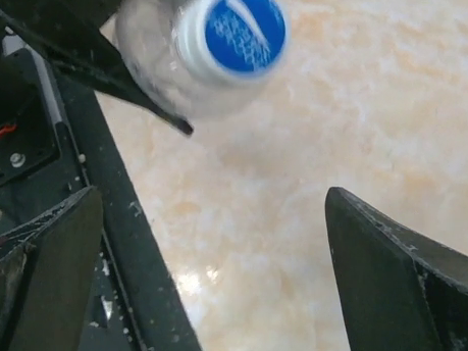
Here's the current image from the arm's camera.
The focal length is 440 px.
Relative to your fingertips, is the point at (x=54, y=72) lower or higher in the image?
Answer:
higher
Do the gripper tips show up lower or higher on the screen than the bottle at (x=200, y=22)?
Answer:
lower
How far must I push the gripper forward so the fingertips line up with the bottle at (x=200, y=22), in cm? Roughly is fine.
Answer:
2
